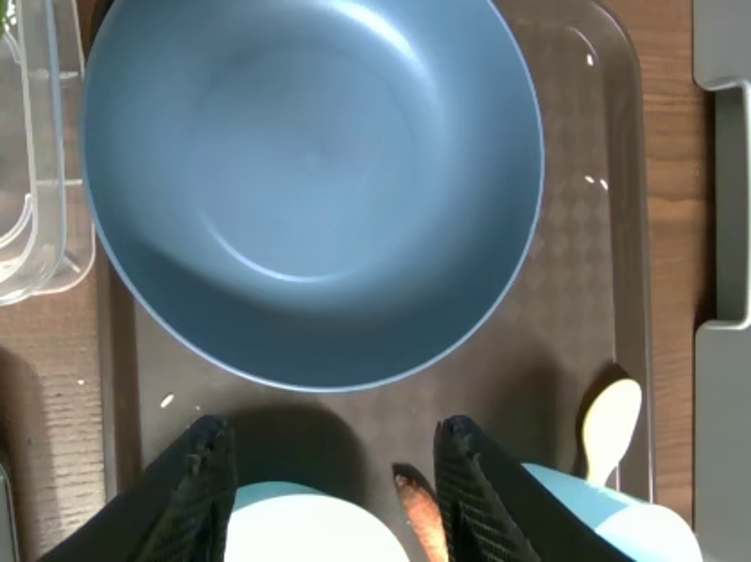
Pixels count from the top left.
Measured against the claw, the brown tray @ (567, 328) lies right.
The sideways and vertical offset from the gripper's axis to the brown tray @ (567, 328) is 0.138 meters to the right and 0.123 meters down.
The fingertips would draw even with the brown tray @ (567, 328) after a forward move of 0.212 meters.
